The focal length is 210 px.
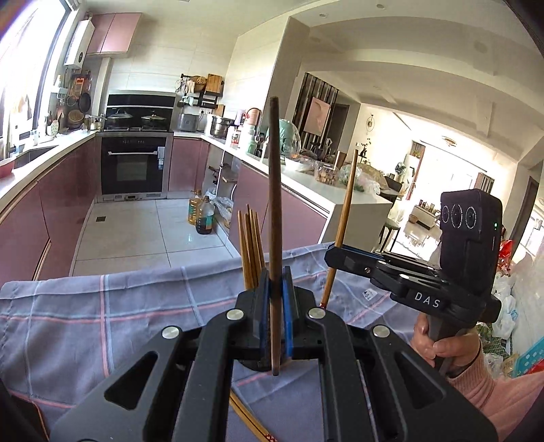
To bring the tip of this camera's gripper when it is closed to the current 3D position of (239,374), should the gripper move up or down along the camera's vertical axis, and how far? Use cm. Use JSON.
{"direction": "down", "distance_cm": 18.1}

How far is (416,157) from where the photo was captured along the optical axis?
16.536 ft

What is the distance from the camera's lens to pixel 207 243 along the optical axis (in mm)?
1726

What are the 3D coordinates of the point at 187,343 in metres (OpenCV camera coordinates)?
(-0.034, 0.048, 0.066)

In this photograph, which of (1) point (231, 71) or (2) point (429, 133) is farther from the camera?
(2) point (429, 133)

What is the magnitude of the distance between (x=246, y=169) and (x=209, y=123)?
119.1 centimetres

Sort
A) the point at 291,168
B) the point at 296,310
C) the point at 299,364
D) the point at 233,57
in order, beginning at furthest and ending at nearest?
the point at 233,57 > the point at 291,168 > the point at 299,364 > the point at 296,310

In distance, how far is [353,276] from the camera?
0.503 metres

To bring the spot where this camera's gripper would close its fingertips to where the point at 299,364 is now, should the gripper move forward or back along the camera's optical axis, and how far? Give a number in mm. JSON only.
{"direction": "forward", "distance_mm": 134}

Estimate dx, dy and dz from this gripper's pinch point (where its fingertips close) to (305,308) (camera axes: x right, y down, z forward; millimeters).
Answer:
(14, 6, -42)

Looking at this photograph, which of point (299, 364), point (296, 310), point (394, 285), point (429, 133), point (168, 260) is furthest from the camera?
point (429, 133)

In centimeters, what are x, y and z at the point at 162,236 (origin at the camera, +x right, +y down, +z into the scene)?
(-96.4, 14.0, 162.0)

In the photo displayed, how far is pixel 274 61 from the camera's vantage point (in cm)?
148.3

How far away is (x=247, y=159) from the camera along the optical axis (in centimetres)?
129.9

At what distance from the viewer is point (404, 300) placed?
11.7cm

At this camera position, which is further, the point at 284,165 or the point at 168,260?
the point at 168,260

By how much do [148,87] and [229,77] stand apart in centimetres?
107.0

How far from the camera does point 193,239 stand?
171.5cm

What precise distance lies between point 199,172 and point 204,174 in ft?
0.381

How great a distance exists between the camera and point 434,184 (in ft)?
14.338

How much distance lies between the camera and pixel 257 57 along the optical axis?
1.703 meters

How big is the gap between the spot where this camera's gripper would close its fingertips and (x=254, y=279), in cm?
13.4

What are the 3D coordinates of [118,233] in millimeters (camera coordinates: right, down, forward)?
(-1340, 117, 1441)

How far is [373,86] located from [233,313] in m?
4.165

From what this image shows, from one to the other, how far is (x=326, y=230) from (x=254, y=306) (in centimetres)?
77.3

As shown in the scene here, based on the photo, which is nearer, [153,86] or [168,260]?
[168,260]

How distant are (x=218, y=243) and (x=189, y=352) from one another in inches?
69.99
